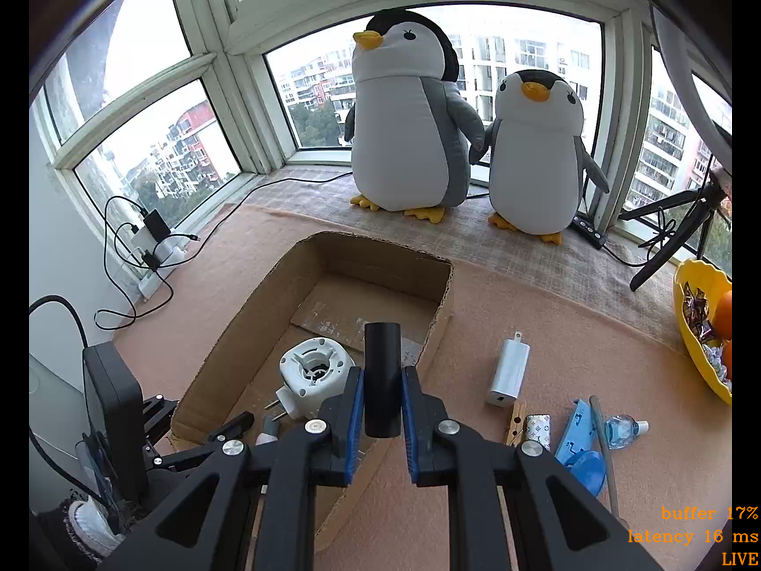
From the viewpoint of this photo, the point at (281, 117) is 505 millimeters away.
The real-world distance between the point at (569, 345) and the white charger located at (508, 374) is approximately 94 millimeters.
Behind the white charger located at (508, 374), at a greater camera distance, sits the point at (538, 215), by 92 millimeters.
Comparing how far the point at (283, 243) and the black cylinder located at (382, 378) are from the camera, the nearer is the black cylinder located at (382, 378).
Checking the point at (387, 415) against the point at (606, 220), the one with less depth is the point at (387, 415).
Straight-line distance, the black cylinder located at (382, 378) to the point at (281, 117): 666 millimeters.
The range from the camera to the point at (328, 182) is 487 millimeters.
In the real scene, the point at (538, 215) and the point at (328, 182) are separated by 384 millimeters, point to point.
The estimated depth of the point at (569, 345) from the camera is 219 millimeters.
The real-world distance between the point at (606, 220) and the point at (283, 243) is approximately 484 millimeters.
